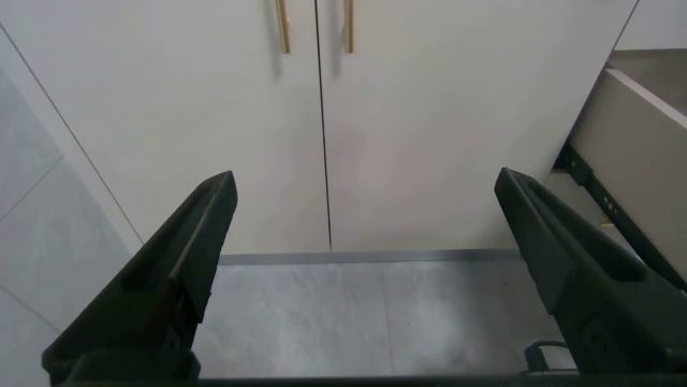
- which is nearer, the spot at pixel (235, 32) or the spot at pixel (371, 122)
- the spot at pixel (235, 32)
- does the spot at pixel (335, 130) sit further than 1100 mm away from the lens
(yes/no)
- no
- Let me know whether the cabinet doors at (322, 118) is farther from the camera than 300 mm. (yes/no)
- yes
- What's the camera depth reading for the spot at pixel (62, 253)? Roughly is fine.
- 591 mm
